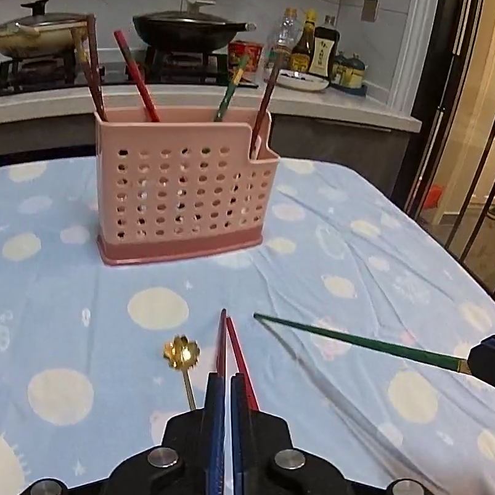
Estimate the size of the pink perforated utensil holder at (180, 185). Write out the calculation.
Physical span ≈ 15.7 cm
Edge pixels: (186, 107), (189, 258)
Span in pixels = √((189 - 186)² + (258 - 107)²) = 151 px
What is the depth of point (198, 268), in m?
0.385
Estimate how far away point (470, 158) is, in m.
1.993
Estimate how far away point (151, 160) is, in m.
0.316
